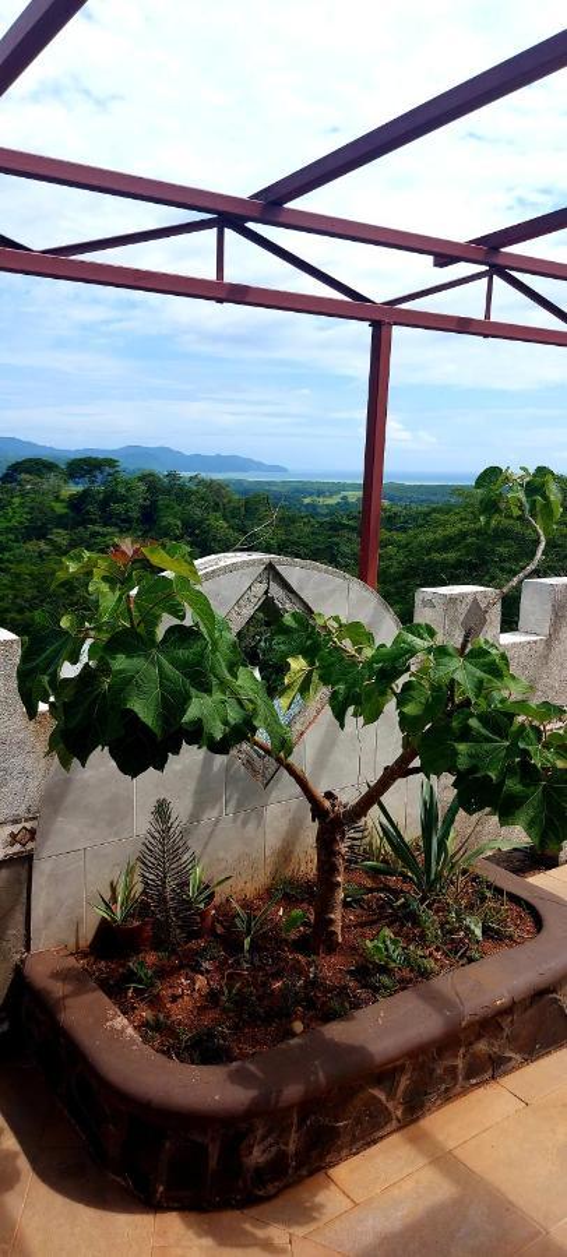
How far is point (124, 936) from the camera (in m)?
3.074
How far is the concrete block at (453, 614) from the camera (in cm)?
399.6
